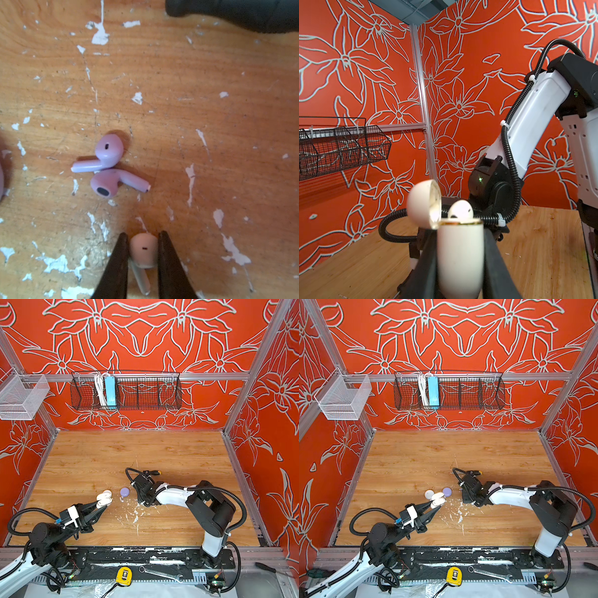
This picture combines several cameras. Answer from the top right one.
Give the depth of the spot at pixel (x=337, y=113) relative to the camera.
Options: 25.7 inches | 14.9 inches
25.7 inches
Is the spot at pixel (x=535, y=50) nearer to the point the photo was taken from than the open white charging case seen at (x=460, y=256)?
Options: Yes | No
No
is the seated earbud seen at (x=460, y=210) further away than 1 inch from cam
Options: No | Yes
Yes
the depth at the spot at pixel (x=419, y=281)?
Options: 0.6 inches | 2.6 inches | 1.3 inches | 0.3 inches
2.6 inches
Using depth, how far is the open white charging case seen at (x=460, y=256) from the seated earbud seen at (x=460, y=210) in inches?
0.7 inches.
